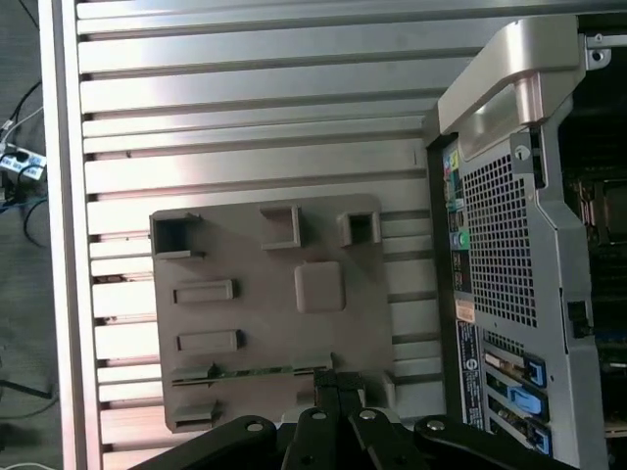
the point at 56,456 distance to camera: 46 inches.
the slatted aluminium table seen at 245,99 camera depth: 15 inches.
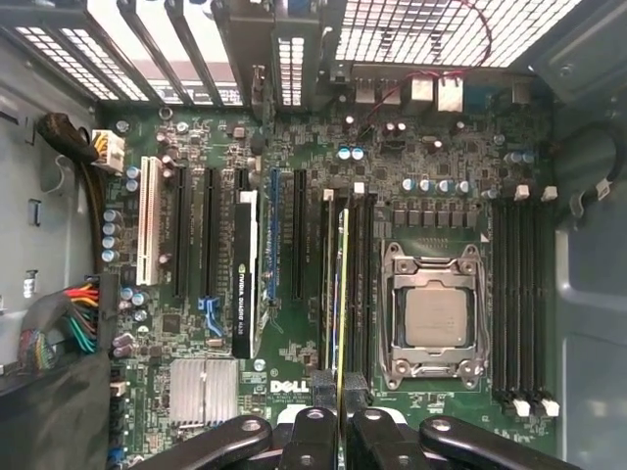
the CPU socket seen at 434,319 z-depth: 11 inches.
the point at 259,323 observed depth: 8 inches.
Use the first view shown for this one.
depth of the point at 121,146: 15 inches.
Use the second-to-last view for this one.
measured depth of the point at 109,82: 15 inches.
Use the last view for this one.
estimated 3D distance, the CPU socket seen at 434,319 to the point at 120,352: 8 inches.
